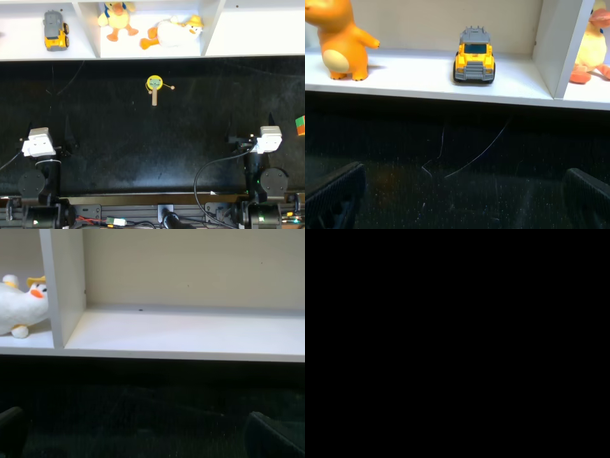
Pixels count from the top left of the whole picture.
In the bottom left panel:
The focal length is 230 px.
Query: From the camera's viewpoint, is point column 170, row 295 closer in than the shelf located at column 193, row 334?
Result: No.
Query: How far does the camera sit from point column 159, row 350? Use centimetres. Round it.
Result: About 32 centimetres.
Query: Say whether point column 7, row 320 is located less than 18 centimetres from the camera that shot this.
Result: No.
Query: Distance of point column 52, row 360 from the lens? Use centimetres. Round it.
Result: About 43 centimetres.
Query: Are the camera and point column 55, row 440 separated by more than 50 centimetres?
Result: No.
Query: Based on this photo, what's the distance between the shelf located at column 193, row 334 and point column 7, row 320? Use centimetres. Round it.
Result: About 28 centimetres.
